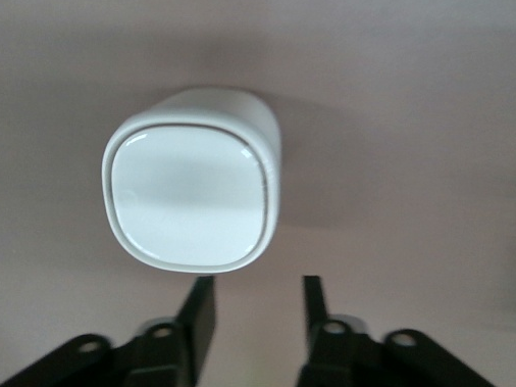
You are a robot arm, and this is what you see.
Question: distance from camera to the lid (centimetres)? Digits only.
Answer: 29.0

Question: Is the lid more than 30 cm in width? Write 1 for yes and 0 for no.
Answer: 0

